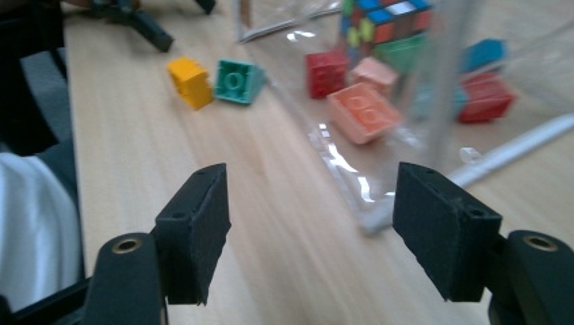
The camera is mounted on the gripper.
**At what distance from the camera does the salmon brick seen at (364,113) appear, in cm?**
21

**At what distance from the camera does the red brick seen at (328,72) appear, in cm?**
23

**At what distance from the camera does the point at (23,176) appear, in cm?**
26

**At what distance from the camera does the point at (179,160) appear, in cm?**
22

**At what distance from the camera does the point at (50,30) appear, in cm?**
39

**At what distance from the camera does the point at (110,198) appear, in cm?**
21

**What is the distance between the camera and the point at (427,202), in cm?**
8

